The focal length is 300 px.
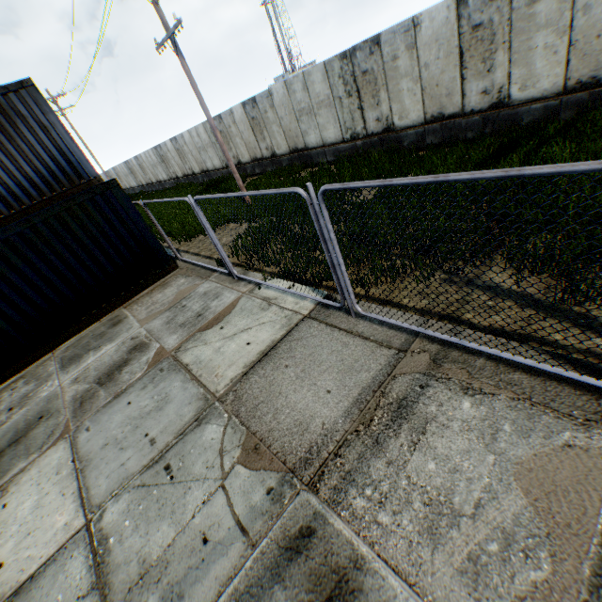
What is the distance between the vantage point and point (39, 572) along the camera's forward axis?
3373 millimetres

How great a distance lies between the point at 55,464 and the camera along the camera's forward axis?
466 centimetres

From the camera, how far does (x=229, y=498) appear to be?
328cm

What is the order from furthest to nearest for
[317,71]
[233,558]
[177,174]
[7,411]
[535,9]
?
[177,174] → [317,71] → [535,9] → [7,411] → [233,558]

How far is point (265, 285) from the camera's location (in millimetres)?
6805

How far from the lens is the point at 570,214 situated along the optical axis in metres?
4.57

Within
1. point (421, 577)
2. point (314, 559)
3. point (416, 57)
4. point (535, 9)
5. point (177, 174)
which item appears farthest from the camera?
point (177, 174)

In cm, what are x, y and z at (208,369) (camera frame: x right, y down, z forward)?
(-159, 117, 516)

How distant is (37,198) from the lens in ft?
30.0

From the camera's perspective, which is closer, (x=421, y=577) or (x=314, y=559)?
(x=421, y=577)

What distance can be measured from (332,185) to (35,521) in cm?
571

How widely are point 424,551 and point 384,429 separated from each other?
107cm

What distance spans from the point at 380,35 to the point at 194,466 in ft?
41.8

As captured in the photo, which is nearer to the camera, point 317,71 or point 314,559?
point 314,559

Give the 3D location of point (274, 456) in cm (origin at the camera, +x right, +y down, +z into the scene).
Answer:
(-31, 180, 347)

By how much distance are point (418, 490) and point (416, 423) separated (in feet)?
2.13

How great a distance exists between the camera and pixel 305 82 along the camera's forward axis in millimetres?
12547

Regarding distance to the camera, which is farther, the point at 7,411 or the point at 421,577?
the point at 7,411

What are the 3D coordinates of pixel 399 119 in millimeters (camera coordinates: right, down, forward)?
(3559, -6556, 10898)

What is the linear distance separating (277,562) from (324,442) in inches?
44.5

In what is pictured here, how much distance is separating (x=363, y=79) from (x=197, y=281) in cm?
941

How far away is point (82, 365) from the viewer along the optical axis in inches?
272

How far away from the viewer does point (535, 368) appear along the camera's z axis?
3066mm
